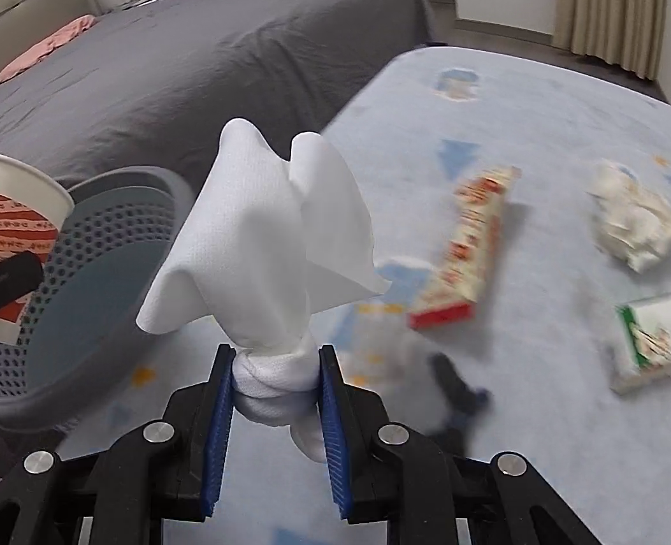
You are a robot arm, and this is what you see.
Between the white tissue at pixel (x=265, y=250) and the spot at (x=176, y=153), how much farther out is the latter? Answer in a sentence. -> Measured from the camera, the spot at (x=176, y=153) sits behind the white tissue at pixel (x=265, y=250) by 15.9 inches.
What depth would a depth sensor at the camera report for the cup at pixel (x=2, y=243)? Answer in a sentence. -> The distance between the lens and the cup at pixel (x=2, y=243) is 4.9 inches.
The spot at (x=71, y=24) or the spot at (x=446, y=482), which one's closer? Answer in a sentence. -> Between the spot at (x=446, y=482) and the spot at (x=71, y=24), the one closer to the camera is the spot at (x=446, y=482).
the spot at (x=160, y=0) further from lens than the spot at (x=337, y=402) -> yes
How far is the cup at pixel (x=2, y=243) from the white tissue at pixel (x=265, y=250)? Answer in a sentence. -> The actual distance between the cup at pixel (x=2, y=243) and the white tissue at pixel (x=265, y=250) is close to 5.1 inches.
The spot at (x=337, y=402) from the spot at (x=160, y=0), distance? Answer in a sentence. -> Measured in 3D, the distance from the spot at (x=337, y=402) to the spot at (x=160, y=0) is 75.0 inches.
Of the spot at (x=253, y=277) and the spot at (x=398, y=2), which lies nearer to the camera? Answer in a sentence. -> In the comparison between the spot at (x=253, y=277) and the spot at (x=398, y=2), the closer to the camera is the spot at (x=253, y=277).
